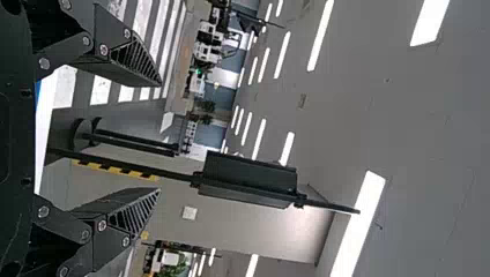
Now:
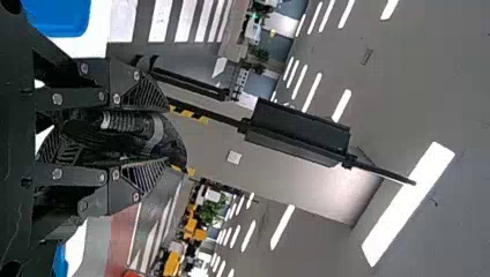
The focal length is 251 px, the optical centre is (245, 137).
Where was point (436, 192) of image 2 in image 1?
[378, 216]
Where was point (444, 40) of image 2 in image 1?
[358, 86]
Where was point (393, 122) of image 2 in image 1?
[333, 158]
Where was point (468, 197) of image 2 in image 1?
[403, 218]
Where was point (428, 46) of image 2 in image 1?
[347, 91]
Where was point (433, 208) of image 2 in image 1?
[379, 232]
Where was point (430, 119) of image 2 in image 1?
[361, 152]
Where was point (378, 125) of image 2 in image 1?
[321, 162]
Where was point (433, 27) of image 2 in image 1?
[348, 76]
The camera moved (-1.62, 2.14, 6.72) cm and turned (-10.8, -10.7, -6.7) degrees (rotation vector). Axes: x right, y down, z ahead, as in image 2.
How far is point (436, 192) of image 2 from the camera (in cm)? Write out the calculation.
Same point in image 1: (378, 216)
Lens distortion: small
Without the rotation = (378, 216) rotated by (10.8, 10.7, 6.7) degrees = (428, 191)
Disparity in x = 428 − 436 = -8 px, too small to triangulate
Estimated depth ≈ 193.0 cm
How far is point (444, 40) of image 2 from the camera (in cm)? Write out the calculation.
Same point in image 1: (358, 86)
Lens distortion: small
Without the rotation = (358, 86) rotated by (10.8, 10.7, 6.7) degrees = (439, 44)
Disparity in x = 439 − 444 = -5 px, too small to triangulate
Estimated depth ≈ 239.2 cm
